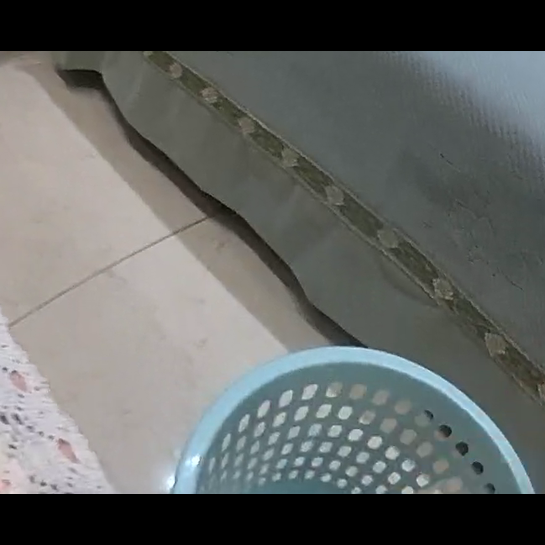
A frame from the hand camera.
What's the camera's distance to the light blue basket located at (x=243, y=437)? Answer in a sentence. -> The camera sees the light blue basket located at (x=243, y=437) at a depth of 366mm.
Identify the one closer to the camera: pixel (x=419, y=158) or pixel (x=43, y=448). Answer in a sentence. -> When pixel (x=419, y=158) and pixel (x=43, y=448) are compared by distance to the camera, the closer is pixel (x=43, y=448).
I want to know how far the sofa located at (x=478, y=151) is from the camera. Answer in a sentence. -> The sofa located at (x=478, y=151) lies at roughly 446mm from the camera.
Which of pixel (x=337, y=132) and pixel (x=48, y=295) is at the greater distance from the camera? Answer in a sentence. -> For pixel (x=337, y=132) versus pixel (x=48, y=295), the deeper object is pixel (x=48, y=295).
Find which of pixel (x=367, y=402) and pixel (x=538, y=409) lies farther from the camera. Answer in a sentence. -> Checking pixel (x=367, y=402) against pixel (x=538, y=409), the farther from the camera turns out to be pixel (x=538, y=409).
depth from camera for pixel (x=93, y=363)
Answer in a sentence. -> Pixel (x=93, y=363) sits 607mm from the camera.
